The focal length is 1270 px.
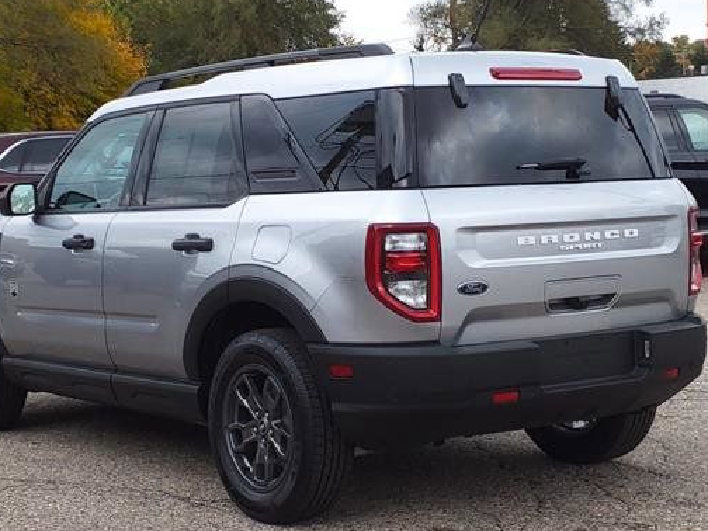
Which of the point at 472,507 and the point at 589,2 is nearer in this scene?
the point at 472,507

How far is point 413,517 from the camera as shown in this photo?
527cm

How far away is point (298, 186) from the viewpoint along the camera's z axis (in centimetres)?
517

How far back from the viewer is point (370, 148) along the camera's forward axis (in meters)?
4.94

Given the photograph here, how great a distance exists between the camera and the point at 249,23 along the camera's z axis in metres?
57.7

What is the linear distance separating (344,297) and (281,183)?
71 cm

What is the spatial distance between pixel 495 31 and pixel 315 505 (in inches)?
1978

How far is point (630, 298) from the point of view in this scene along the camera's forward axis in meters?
5.17

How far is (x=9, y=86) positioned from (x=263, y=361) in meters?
36.0

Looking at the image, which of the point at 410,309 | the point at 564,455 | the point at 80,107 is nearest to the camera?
the point at 410,309

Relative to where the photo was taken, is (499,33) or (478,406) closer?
(478,406)

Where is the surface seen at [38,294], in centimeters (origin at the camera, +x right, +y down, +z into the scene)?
(-164, 15, 657)

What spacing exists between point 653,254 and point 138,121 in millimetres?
2571

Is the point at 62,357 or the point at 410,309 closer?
the point at 410,309

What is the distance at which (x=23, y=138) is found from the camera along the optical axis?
1454 centimetres

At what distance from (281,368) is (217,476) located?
127 centimetres

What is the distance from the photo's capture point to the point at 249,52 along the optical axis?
5846 cm

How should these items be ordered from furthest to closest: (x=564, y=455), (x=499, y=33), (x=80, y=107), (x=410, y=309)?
(x=499, y=33) → (x=80, y=107) → (x=564, y=455) → (x=410, y=309)

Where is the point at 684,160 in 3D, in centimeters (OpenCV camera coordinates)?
(331, -105, 1285)

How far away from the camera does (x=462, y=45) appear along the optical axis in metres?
5.62

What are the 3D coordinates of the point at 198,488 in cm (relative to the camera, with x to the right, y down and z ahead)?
(-72, 104, 591)

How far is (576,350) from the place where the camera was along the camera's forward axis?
4.96 m

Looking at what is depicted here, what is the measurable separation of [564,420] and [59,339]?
8.95 ft
